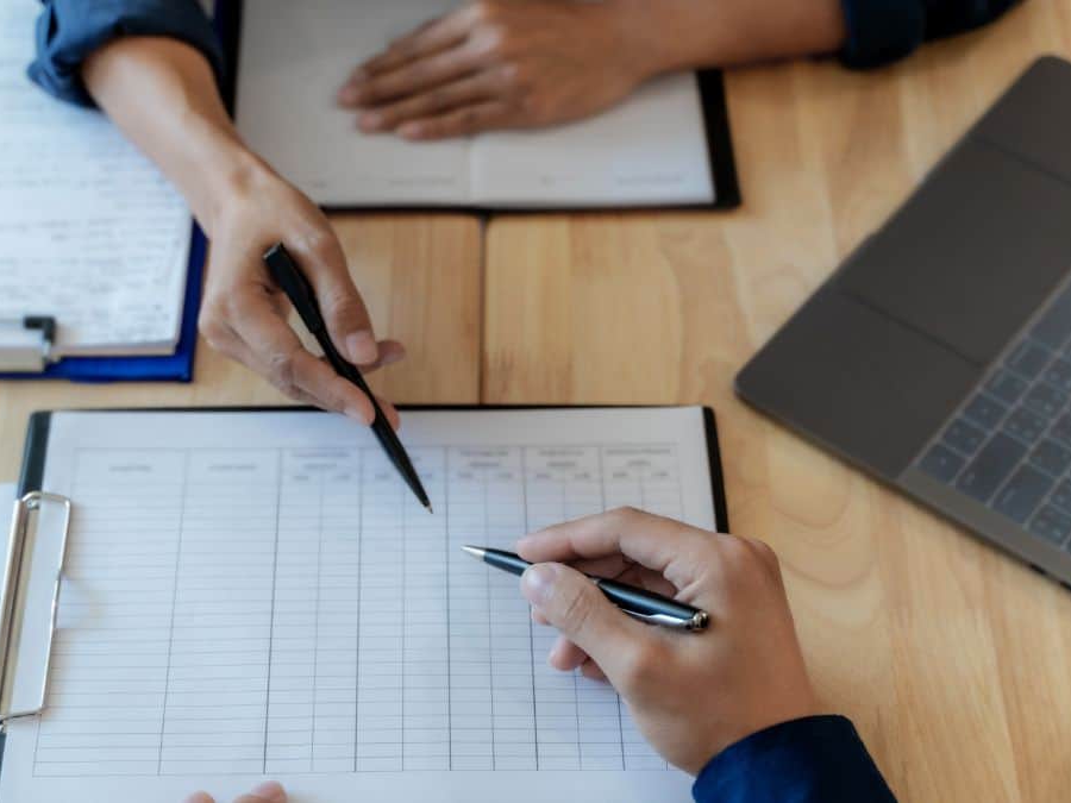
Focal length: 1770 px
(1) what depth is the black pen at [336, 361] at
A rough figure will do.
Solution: 71 cm
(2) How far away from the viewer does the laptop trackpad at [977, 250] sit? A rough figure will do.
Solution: 77 cm
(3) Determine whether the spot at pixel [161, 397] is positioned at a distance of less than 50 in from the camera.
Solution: Yes
